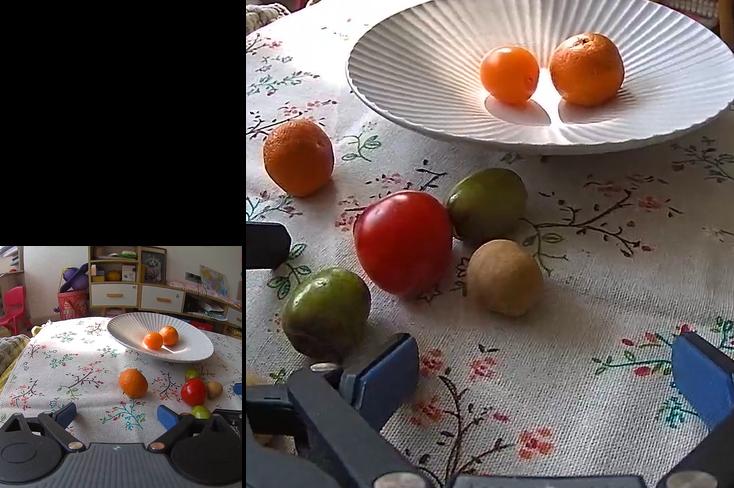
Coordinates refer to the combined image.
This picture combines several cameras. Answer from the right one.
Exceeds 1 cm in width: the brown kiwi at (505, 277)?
yes
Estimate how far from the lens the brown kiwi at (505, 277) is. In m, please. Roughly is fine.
0.16 m
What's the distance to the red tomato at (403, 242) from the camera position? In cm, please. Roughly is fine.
16 cm
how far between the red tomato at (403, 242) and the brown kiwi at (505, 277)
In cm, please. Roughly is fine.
4 cm
